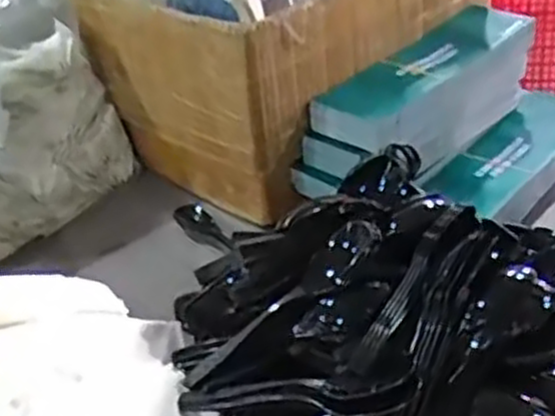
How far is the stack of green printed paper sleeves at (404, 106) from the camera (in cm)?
83.3
